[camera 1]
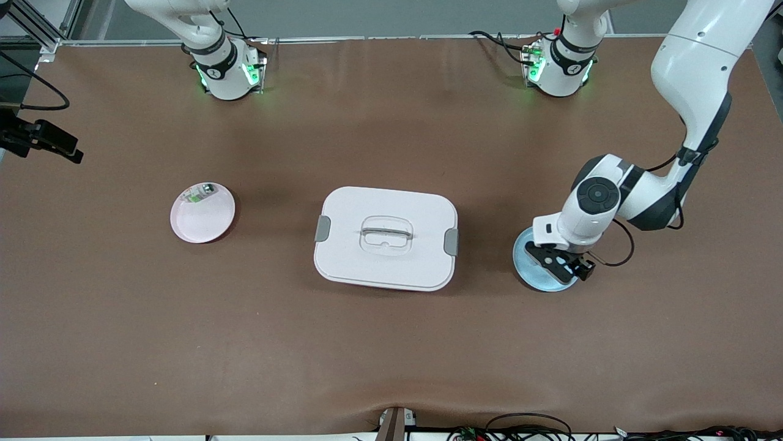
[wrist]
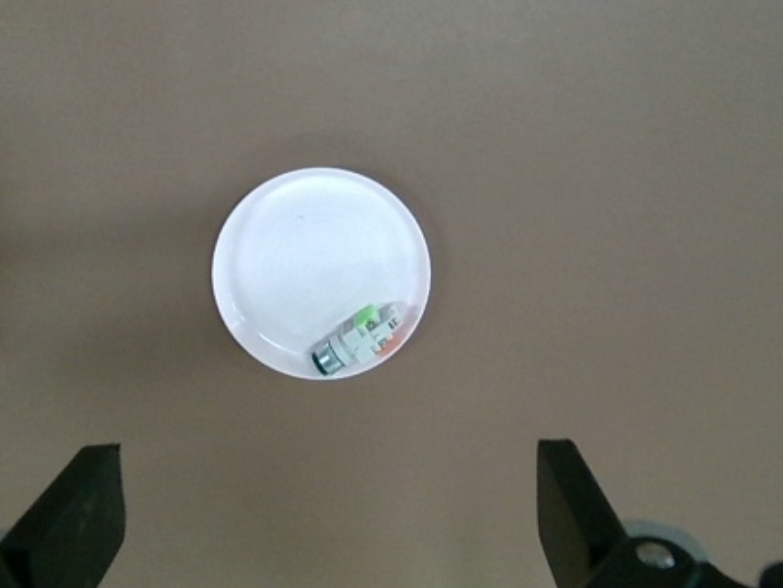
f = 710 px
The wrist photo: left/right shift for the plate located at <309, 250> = 0.043m to the left
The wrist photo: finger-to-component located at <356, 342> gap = 0.429m
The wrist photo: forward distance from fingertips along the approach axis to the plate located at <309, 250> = 0.446m
